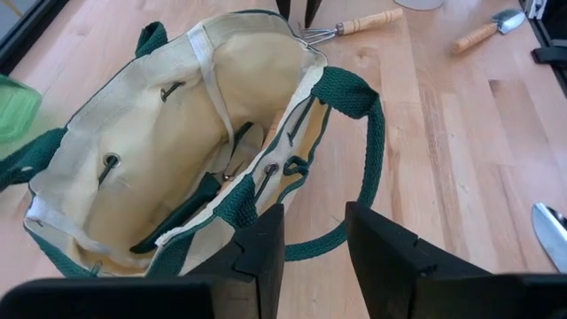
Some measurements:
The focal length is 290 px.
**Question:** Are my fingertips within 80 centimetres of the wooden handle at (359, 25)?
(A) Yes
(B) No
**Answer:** (A)

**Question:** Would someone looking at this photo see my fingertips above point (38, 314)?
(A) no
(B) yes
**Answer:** (B)

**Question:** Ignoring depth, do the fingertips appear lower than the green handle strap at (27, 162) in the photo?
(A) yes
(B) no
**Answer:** (A)

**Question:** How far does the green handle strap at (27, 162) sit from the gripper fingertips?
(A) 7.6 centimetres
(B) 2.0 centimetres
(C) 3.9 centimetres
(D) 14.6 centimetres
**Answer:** (D)

